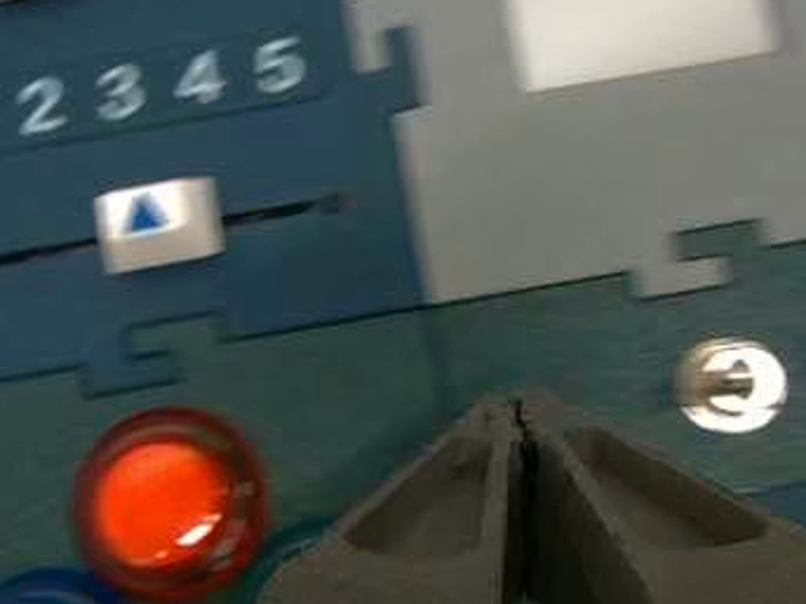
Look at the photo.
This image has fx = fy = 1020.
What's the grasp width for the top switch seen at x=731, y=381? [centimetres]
2.0 centimetres

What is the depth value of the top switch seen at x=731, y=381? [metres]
0.179 metres

